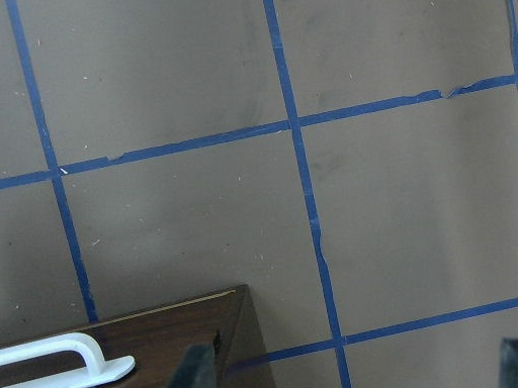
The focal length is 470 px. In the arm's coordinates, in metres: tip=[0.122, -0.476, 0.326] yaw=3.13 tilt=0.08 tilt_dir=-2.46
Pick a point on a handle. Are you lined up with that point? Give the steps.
Handle: at (99, 372)
Where the gripper would land: (313, 220)
Gap right in the picture ≈ -0.170 m
Gap up in the picture ≈ -0.094 m
Picture right, in the arm's axes = (cos(yaw), sin(yaw)) = (cos(3.13), sin(3.13)) = (-1.000, 0.012)
Picture up, in the arm's axes = (-sin(yaw), cos(yaw)) = (-0.012, -1.000)
Move = gap right × picture right + gap up × picture up = -0.170 × (-1.000, 0.012) + (-0.094) × (-0.012, -1.000) = (0.171, 0.092) m
Target = tip + move = (0.122, -0.476) + (0.171, 0.092) = (0.293, -0.384) m
Length of the move = √(0.171² + 0.092²) = 0.194 m
Lined up (within 0.02 m)? 0.194 ≥ 0.02, so no
